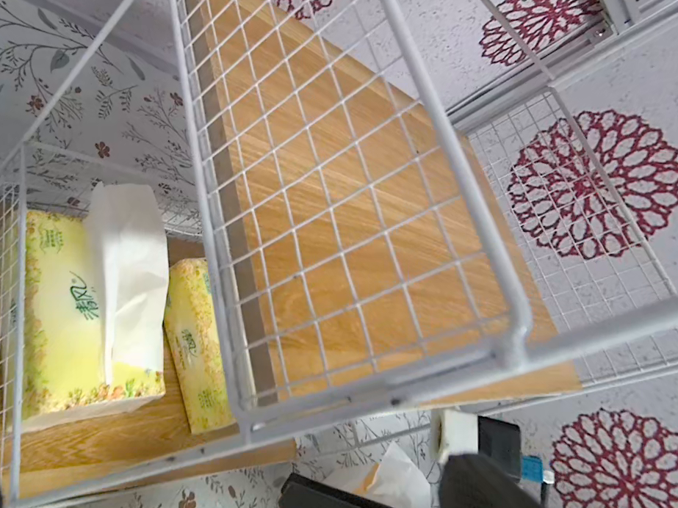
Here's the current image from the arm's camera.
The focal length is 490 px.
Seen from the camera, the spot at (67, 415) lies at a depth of 28.0 cm.
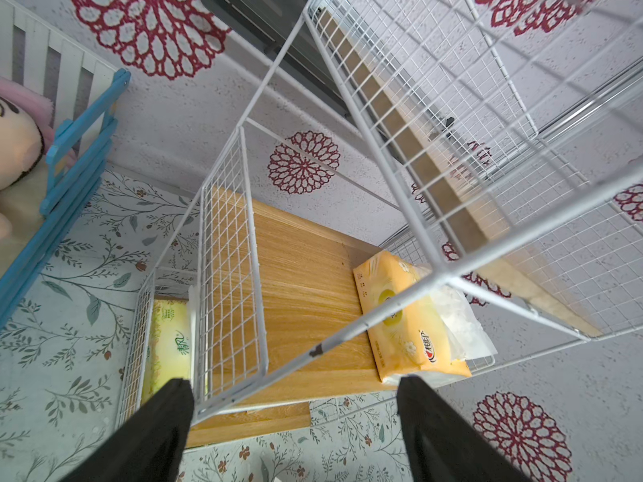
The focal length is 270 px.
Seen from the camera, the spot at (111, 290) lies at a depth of 37.4 cm.
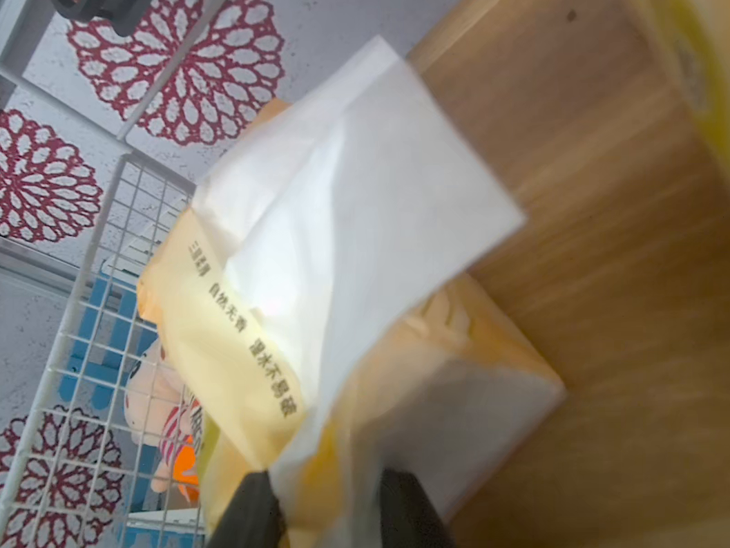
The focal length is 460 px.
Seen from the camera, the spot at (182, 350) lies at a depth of 10.2 cm.
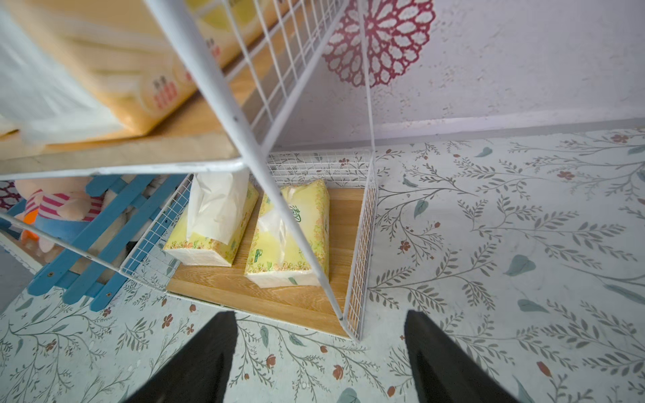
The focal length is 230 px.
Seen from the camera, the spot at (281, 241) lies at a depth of 26.2 cm.
